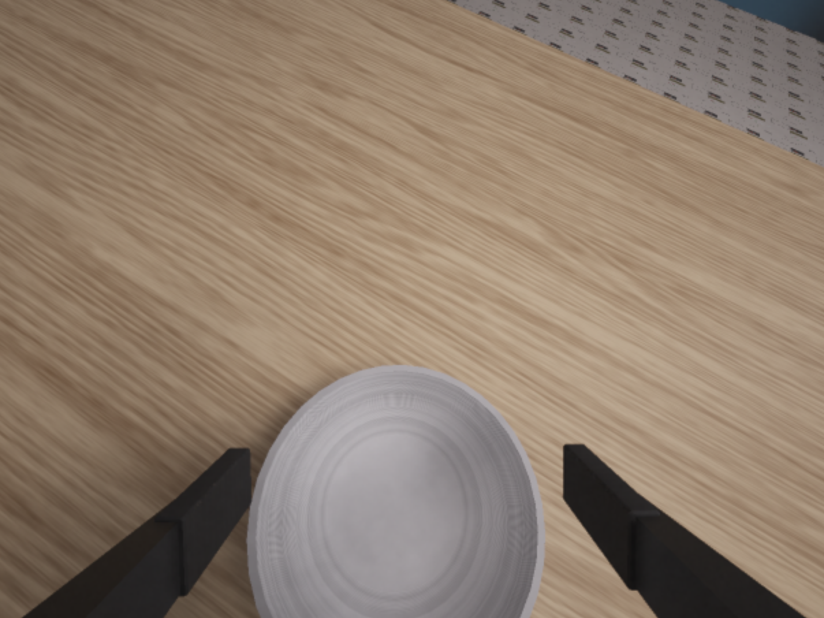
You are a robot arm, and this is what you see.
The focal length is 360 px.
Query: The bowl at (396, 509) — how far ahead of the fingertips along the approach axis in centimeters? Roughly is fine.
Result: Roughly 4 centimetres.
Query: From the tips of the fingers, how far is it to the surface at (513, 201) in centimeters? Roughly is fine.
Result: Roughly 23 centimetres.
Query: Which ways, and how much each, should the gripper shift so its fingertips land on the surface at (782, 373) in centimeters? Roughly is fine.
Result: That's 25 centimetres to the right, 0 centimetres up and 12 centimetres forward.
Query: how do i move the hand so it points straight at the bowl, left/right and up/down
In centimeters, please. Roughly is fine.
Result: 0 centimetres to the left and 4 centimetres down in the gripper's frame.
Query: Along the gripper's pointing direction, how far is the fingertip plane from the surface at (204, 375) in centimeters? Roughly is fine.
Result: Still 7 centimetres.
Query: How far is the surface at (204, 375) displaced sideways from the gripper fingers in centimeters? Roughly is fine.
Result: Probably 10 centimetres to the left.
